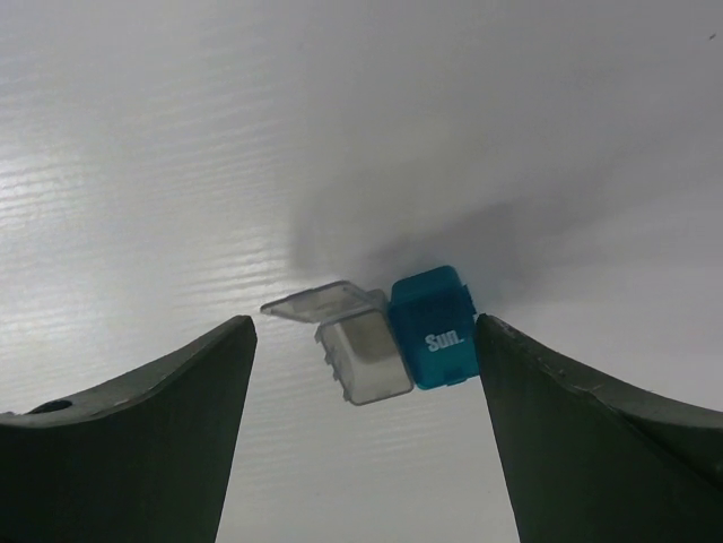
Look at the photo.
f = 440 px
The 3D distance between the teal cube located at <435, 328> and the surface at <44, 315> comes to 6.8 in.
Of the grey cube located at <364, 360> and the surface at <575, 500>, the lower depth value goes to the surface at <575, 500>.
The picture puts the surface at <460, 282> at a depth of 6.5 in.
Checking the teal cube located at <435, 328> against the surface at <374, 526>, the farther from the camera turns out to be the surface at <374, 526>.
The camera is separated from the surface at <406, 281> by 6.8 in.
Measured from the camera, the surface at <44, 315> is 7.6 in away.
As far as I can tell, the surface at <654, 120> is 5.9 in from the camera.
